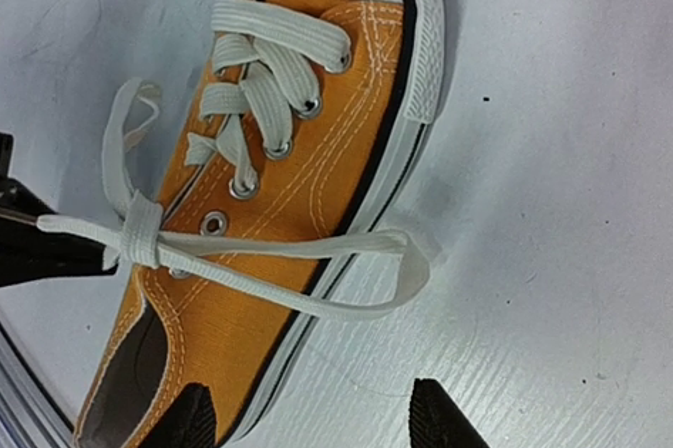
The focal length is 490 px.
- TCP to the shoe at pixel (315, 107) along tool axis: 3.3 in
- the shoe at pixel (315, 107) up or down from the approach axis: up
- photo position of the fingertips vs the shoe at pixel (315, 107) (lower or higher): lower
